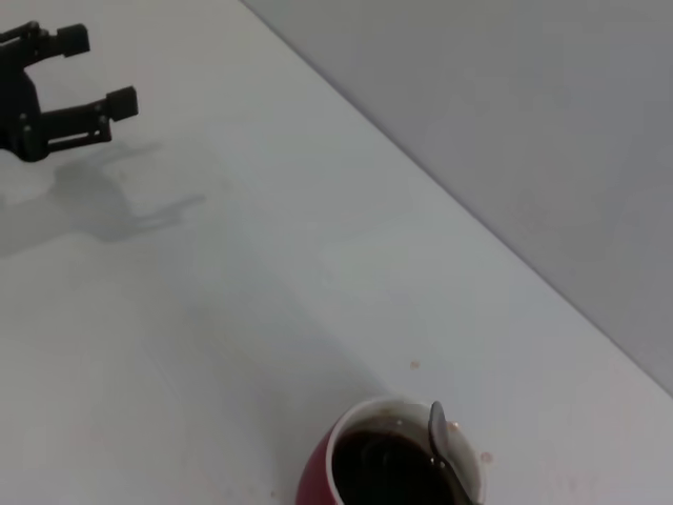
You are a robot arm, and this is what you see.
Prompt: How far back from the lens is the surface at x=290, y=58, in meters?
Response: Looks like 0.665m.

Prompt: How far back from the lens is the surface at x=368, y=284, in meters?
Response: Looks like 0.490m.

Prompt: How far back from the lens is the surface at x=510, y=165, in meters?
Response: Looks like 0.498m.

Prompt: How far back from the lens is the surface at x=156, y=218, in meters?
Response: Looks like 0.493m.

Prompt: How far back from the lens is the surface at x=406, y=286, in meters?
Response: Looks like 0.497m.

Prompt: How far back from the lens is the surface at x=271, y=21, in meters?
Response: Looks like 0.675m.

